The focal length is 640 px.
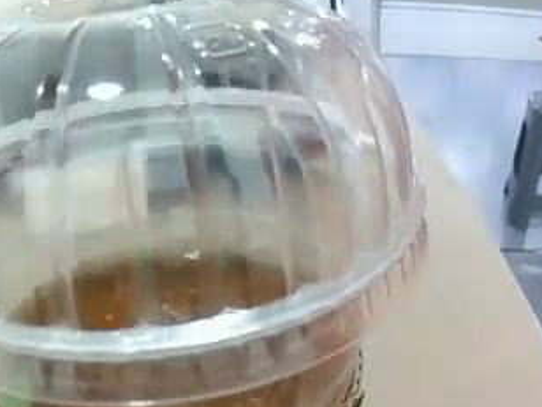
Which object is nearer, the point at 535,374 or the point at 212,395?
the point at 212,395

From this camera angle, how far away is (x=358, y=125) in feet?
0.293

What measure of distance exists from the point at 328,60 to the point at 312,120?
0.011m

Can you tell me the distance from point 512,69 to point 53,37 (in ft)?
13.522

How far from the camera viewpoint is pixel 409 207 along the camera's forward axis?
0.094 metres

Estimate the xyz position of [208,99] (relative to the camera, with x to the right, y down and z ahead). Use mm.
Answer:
(-8, -13, 80)

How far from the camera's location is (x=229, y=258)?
79mm

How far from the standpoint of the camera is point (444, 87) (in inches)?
137.10

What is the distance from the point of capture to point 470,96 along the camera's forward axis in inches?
131.81

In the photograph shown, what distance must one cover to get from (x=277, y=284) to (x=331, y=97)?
0.089 feet

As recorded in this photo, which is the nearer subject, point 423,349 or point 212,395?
point 212,395

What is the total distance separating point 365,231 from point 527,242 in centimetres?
210.4

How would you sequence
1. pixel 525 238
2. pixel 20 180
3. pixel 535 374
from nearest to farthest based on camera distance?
pixel 20 180 < pixel 535 374 < pixel 525 238

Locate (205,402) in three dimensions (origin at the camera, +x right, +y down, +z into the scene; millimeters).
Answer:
(-9, 27, 85)

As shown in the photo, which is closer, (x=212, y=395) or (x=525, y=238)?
(x=212, y=395)

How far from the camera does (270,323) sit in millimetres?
79

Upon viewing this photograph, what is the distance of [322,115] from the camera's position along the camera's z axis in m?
0.086

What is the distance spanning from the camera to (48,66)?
80 mm

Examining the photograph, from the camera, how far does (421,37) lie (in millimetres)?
4207

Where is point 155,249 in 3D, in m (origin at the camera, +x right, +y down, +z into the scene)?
(-0.014, 0.006, 0.077)

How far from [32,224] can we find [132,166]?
15 millimetres

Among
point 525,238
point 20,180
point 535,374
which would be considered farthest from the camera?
point 525,238

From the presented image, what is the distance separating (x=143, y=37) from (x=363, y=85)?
3.2 cm
